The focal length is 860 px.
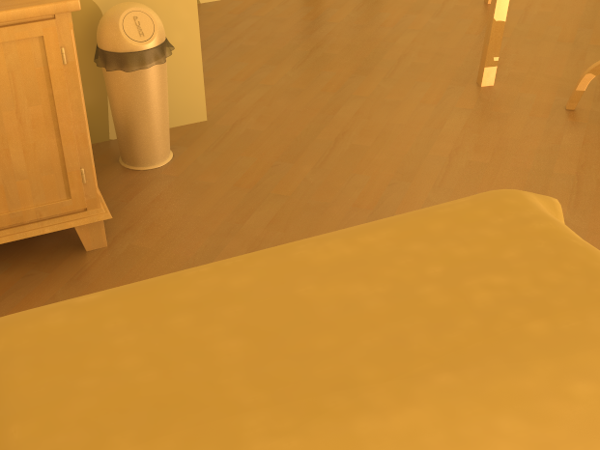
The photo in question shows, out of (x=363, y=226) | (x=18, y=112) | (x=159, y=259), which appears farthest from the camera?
(x=159, y=259)

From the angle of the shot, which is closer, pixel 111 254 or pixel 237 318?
pixel 237 318

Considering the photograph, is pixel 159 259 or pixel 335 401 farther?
pixel 159 259

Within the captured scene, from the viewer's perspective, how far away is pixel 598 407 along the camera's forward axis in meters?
1.24

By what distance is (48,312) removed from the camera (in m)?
1.44

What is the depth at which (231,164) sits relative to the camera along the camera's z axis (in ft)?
9.19

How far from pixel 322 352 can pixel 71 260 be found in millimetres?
1200

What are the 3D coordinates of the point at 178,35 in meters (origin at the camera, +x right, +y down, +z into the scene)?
(-0.42, -0.65, 2.90)

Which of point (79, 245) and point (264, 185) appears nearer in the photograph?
point (79, 245)

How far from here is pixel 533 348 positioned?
1346 mm

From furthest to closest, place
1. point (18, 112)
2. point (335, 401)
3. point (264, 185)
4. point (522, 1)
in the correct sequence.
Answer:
point (522, 1) → point (264, 185) → point (18, 112) → point (335, 401)

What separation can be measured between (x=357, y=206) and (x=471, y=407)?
135cm

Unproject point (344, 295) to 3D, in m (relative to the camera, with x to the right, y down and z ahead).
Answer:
(0.07, 0.12, 1.47)

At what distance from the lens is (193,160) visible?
2.83 m

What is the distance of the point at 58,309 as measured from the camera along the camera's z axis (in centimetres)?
145

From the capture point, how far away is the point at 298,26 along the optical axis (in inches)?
156

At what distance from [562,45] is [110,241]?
7.21 ft

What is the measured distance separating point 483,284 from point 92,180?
3.92 feet

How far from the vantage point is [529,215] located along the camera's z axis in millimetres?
1667

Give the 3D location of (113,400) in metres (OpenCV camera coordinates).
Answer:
(-0.27, 0.26, 1.26)

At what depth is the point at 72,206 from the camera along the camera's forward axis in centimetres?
228

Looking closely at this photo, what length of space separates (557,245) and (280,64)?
2.18m

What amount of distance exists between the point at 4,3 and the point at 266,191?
3.23 feet
